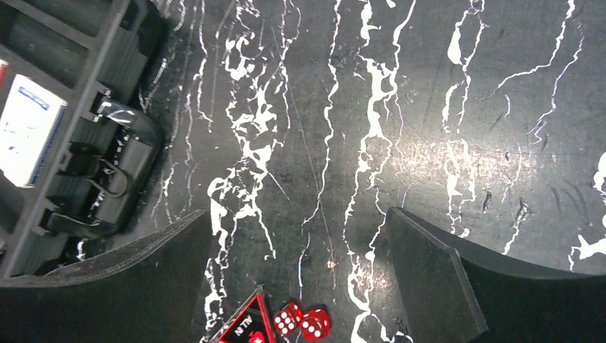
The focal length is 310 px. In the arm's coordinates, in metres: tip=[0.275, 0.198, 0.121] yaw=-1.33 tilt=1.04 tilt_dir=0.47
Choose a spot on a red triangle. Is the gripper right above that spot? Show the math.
Red triangle: pixel (246, 325)
Going straight down, the gripper lands at: (339, 211)
Gap right in the picture ≈ -0.081 m
Gap up in the picture ≈ -0.093 m
Picture right, in the arm's axes = (cos(yaw), sin(yaw)) = (cos(-1.33), sin(-1.33)) = (0.238, -0.971)
Picture up, in the arm's axes = (-sin(yaw), cos(yaw)) = (0.971, 0.238)
Move = gap right × picture right + gap up × picture up = -0.081 × (0.238, -0.971) + (-0.093) × (0.971, 0.238) = (-0.110, 0.057) m
Target = tip + move = (0.275, 0.198) + (-0.110, 0.057) = (0.165, 0.255) m
Distance to move = √((-0.110)² + 0.057²) = 0.124 m
Lined up (within 0.02 m)? 0.124 ≥ 0.02, so no
